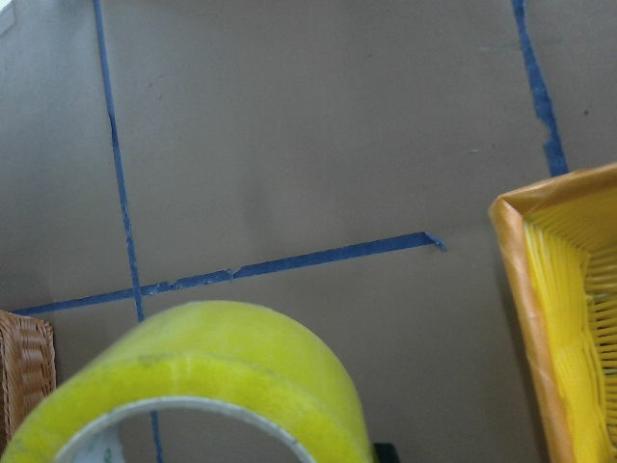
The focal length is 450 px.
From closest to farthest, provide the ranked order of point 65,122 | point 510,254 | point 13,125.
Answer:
point 510,254 → point 65,122 → point 13,125

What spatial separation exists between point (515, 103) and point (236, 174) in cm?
23.1

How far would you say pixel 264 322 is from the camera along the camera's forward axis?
134mm

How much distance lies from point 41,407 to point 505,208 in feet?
0.695

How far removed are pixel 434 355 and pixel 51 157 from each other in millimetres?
492

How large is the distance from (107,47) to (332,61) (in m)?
0.282

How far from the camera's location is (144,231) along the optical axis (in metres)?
0.460

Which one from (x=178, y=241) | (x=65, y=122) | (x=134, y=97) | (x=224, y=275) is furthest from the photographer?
(x=65, y=122)

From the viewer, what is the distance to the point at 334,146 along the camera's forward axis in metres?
0.355

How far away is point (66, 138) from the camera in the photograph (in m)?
0.525

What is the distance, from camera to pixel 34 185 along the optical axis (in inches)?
21.95

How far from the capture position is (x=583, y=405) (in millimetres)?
238

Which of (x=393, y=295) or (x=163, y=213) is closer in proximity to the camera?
(x=393, y=295)

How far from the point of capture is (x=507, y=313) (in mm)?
293

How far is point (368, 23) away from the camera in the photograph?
1.117 ft

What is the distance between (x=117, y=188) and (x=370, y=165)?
0.951 feet

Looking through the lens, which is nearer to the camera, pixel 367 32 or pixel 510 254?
pixel 510 254

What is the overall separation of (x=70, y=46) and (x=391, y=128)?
0.415 m

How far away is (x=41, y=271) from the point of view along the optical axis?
1.798 ft

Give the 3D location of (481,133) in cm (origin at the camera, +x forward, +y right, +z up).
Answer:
(30.1, 11.6, 6.5)

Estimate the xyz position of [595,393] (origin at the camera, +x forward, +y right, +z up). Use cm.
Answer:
(25.1, 16.2, -9.2)

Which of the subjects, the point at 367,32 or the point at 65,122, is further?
the point at 65,122

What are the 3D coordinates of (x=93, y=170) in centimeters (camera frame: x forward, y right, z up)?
(49.9, -24.2, 6.7)
